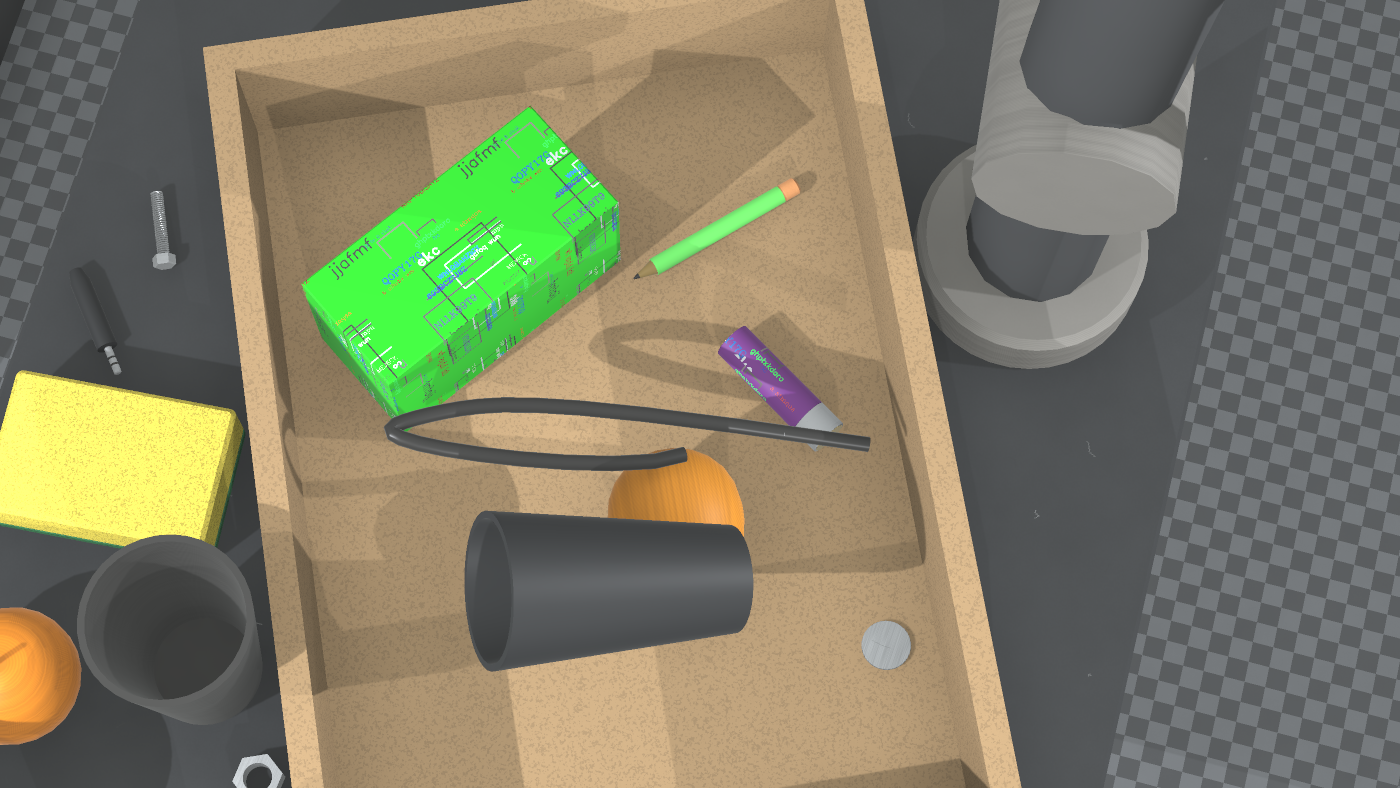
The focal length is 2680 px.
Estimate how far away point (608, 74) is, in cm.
128.4
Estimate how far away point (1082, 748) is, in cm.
120.1
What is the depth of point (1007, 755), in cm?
112.4
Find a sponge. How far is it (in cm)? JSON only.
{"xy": [114, 462], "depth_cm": 120.0}
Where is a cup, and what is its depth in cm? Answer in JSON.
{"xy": [172, 629], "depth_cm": 120.6}
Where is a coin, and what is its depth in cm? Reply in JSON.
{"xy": [886, 645], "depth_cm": 120.9}
